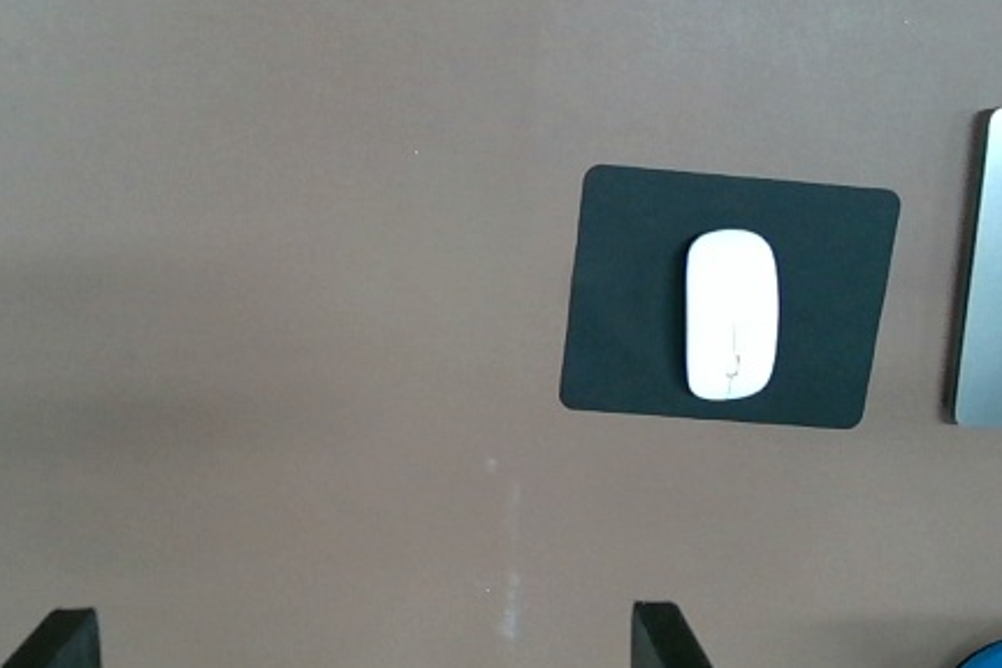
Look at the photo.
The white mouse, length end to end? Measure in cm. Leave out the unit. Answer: 10.8
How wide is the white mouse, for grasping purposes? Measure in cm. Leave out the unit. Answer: 5.8
